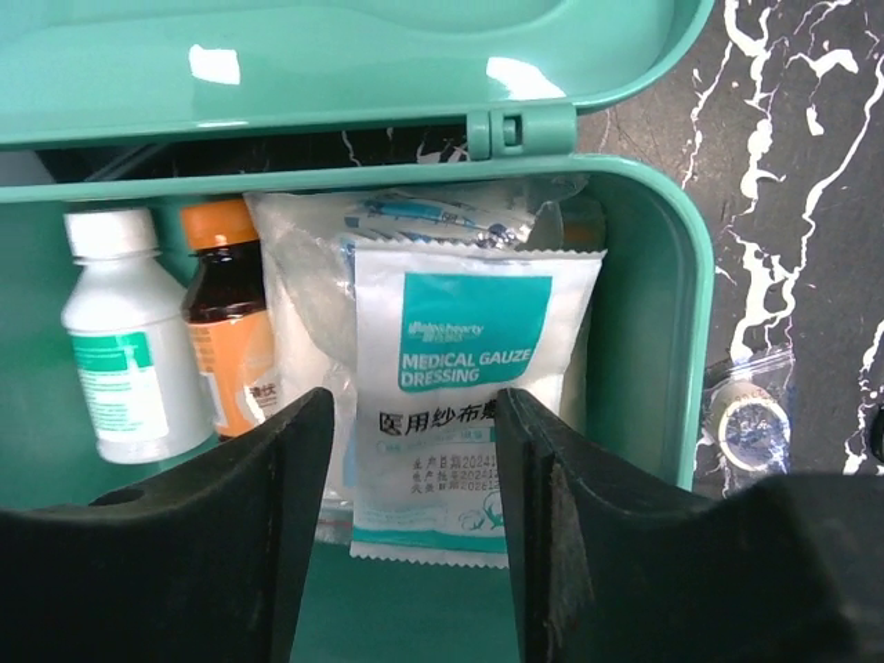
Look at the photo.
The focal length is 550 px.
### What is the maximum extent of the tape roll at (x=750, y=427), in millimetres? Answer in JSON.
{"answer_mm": 40}

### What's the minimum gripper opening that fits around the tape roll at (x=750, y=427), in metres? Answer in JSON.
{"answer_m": 0.03}

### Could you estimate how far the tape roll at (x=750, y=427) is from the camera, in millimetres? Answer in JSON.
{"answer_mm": 222}

